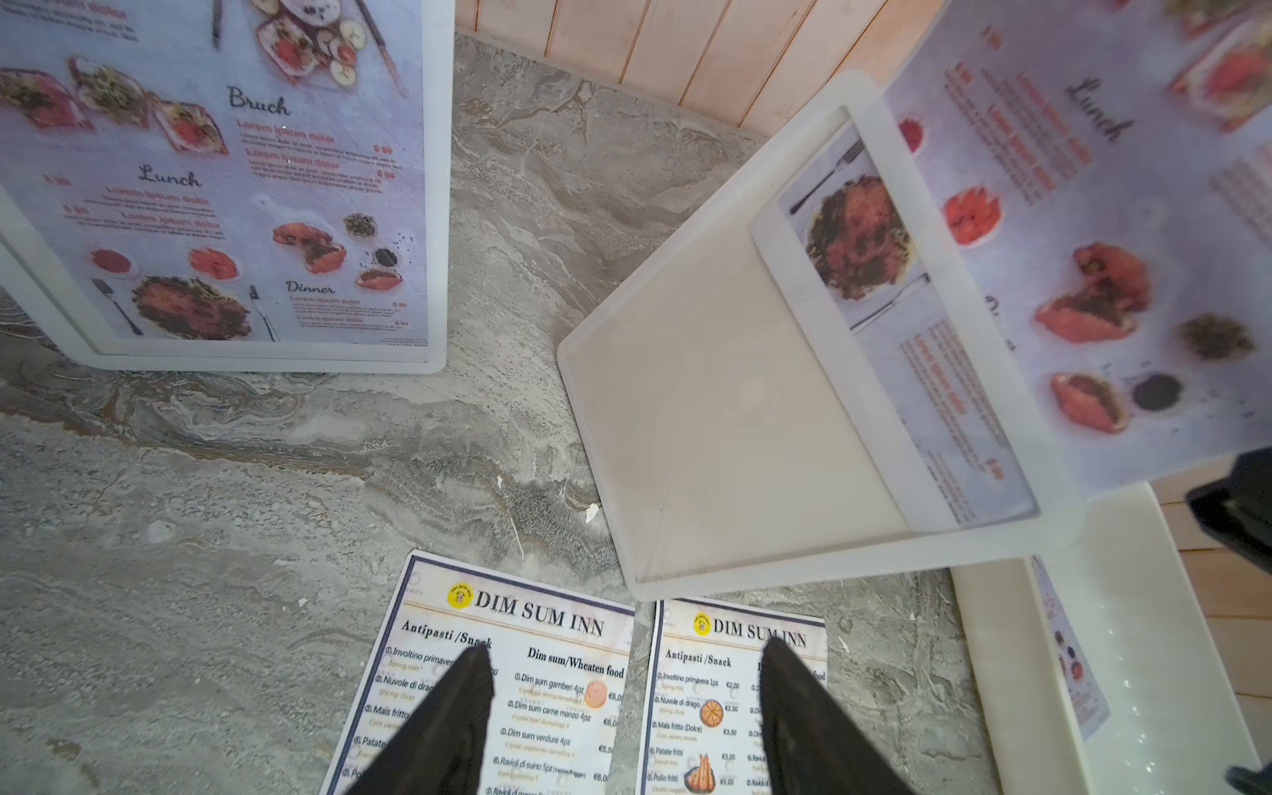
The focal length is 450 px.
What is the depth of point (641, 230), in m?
0.377
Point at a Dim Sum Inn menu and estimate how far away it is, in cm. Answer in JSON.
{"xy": [554, 636], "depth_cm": 25.9}
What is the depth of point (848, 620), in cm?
34.0
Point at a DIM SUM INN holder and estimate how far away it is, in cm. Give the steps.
Location: (748, 495)
Edges: (598, 488), (982, 295)
Span in the image = √((982 − 598)² + (488 − 295)²) = 430 px
True span ≈ 21.1 cm
Depth = focal length × true span / span in the image = 450 × 21.1 / 430 = 22.1 cm
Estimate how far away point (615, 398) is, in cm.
26.7
